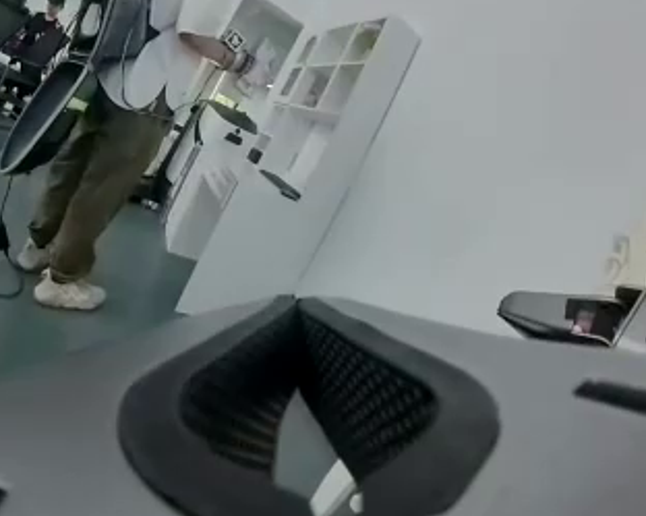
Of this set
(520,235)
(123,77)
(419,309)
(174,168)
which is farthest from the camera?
(174,168)

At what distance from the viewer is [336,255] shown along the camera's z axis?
1.630 m

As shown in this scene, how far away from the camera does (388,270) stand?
1.369 meters

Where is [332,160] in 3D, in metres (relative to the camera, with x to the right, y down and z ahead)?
(0.052, -0.487, 1.533)

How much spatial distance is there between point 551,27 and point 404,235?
1067 mm

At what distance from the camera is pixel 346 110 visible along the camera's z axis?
1.432 metres

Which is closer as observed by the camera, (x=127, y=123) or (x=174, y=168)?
(x=127, y=123)

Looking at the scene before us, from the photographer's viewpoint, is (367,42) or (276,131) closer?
(367,42)

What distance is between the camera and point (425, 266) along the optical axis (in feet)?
4.047

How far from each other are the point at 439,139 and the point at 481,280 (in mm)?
632

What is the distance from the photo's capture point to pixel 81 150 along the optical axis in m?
0.914

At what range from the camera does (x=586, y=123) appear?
793 mm

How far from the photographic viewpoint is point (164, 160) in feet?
8.301

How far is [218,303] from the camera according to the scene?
1.613 m

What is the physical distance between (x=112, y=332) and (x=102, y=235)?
2.634ft

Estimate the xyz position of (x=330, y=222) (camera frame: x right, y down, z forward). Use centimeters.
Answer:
(4.0, -18.8, 171.7)

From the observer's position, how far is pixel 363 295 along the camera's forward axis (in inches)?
57.05

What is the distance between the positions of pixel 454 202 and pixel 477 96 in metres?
0.477

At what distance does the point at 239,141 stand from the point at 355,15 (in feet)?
4.949

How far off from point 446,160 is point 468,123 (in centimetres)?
18.7

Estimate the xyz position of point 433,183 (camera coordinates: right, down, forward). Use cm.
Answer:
(47.2, -29.4, 126.6)

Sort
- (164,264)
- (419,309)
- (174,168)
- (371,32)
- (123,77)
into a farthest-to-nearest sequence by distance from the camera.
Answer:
(174,168)
(164,264)
(371,32)
(419,309)
(123,77)

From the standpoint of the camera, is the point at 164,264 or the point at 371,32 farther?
the point at 164,264
